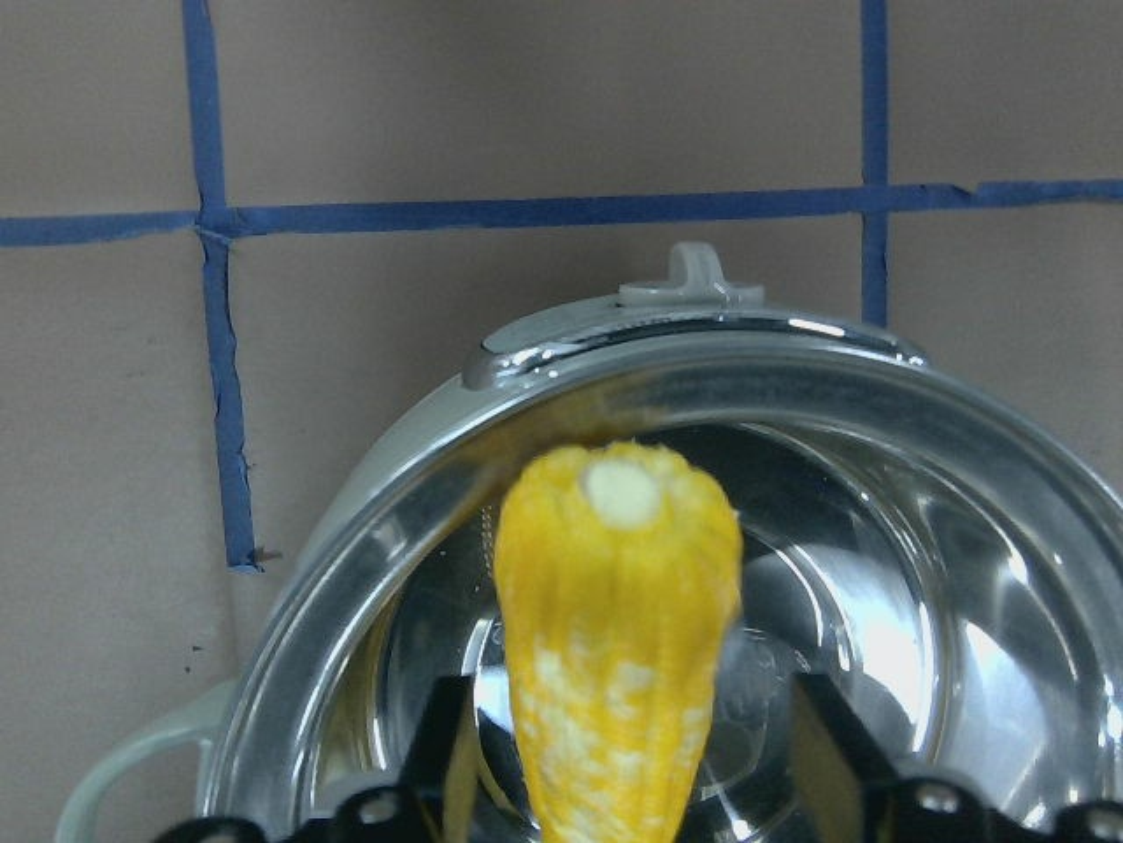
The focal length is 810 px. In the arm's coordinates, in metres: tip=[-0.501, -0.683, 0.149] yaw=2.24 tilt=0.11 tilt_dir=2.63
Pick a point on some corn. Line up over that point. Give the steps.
Corn: pixel (618, 540)
Going straight down, the gripper lands at: (612, 676)
Offset right in the image ≈ 0.001 m
Offset up in the image ≈ 0.031 m
Image right, in the arm's axes = (cos(yaw), sin(yaw)) = (cos(2.24), sin(2.24)) = (-0.620, 0.784)
Image up, in the arm's axes = (-sin(yaw), cos(yaw)) = (-0.784, -0.620)
Move = offset right × image right + offset up × image up = 0.001 × (-0.620, 0.784) + 0.031 × (-0.784, -0.620) = (-0.025, -0.018) m
Target = tip + move = (-0.501, -0.683) + (-0.025, -0.018) = (-0.526, -0.701) m
Length of the move = √((-0.025)² + (-0.018)²) = 0.031 m
Already lined up (within 0.02 m)? 0.031 ≥ 0.02, so no
